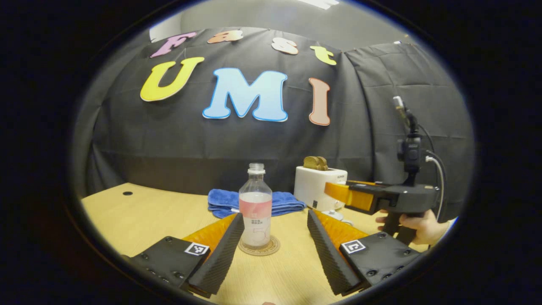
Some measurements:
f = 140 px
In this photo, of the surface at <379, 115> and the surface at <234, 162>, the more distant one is the surface at <379, 115>.
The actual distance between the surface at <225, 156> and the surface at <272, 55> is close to 70.4 centimeters.
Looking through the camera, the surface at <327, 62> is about 68.4 centimeters away.
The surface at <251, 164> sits 24.3 centimeters from the camera.
